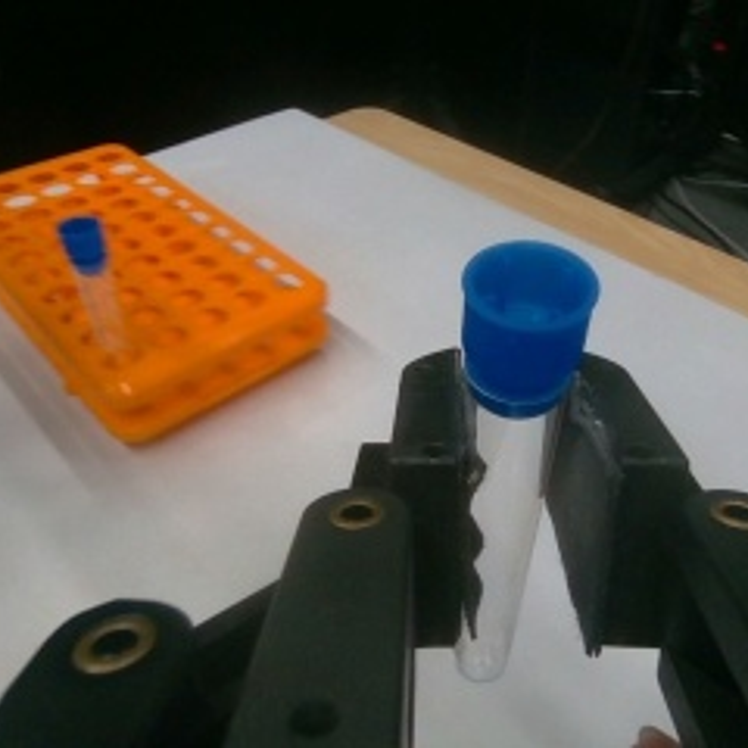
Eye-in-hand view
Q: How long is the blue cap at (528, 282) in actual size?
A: 2 cm
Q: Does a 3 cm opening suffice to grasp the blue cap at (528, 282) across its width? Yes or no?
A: yes
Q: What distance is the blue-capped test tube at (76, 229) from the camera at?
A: 26 cm
